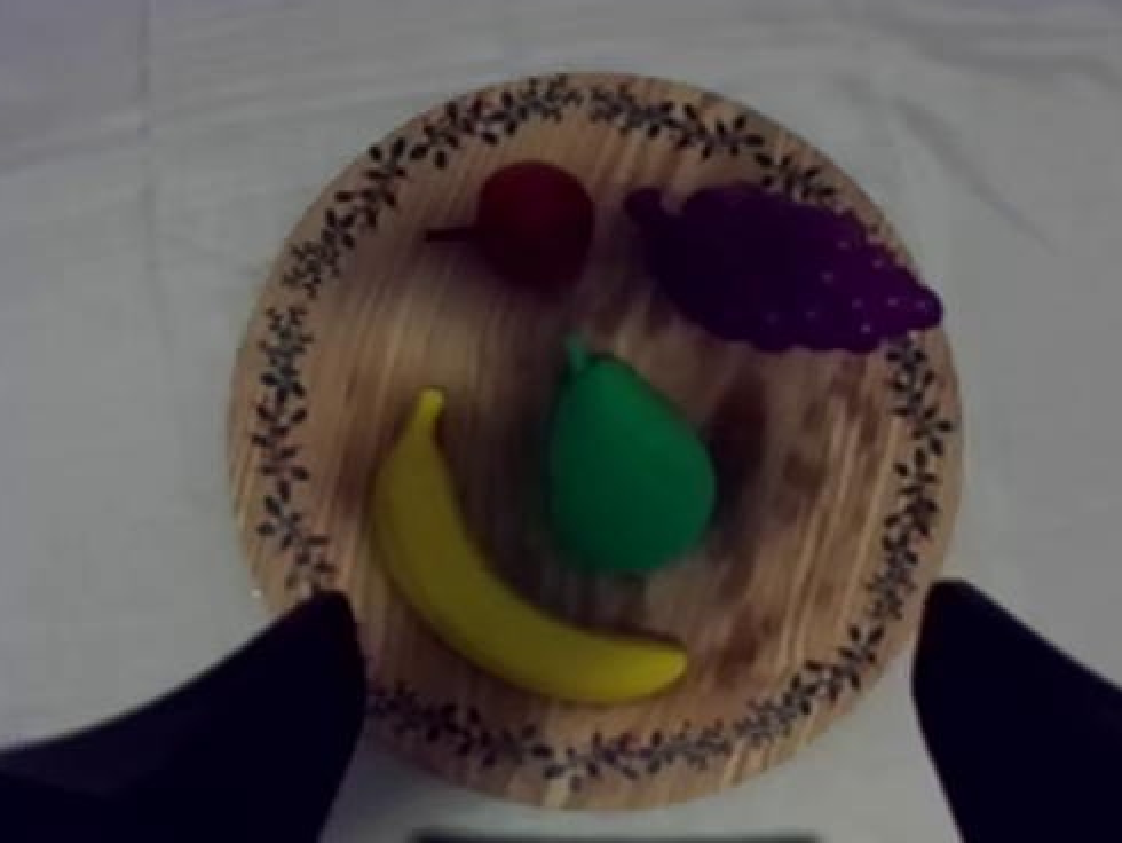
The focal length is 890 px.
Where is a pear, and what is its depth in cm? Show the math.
Location: (630, 468)
Edge pixels: (631, 369), (631, 571)
Size in pixels = 571 − 369 = 202 px
Physical size ≈ 7.3 cm
Distance from the camera = focal length × physical size ÷ size in pixels = 890 × 7.3 ÷ 202 = 32.2 cm
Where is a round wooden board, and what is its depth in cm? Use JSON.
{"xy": [385, 321], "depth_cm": 33.8}
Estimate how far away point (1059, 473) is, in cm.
39.7
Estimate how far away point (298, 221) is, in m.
0.33
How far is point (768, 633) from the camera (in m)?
0.36
